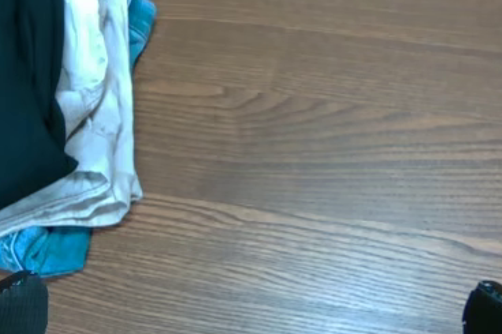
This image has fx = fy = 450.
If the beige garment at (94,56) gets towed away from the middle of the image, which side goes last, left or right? Right
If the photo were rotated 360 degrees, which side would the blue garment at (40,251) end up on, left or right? Left
